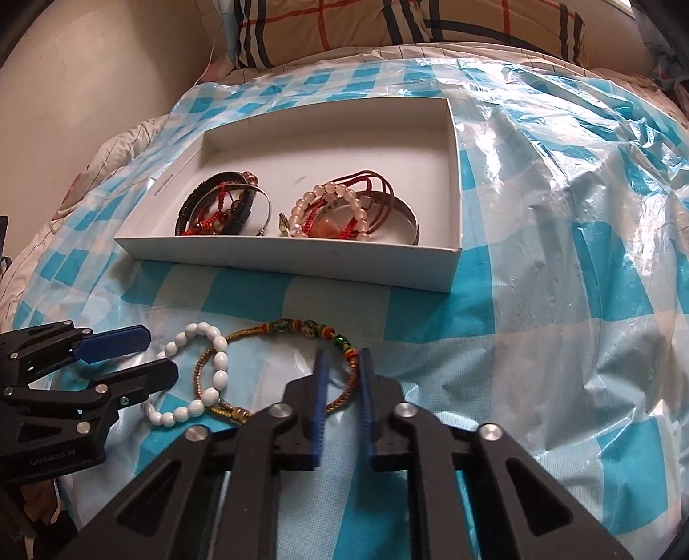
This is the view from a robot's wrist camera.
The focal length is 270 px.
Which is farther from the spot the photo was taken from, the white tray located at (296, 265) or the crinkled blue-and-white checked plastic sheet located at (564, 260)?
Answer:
white tray
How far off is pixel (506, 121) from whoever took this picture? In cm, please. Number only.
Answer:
18.5
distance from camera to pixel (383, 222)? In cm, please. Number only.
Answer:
16.5
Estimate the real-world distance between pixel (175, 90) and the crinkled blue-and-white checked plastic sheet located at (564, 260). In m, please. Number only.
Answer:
1.240
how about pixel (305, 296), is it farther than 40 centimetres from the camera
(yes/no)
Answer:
No
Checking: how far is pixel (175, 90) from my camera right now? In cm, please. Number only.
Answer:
72.8
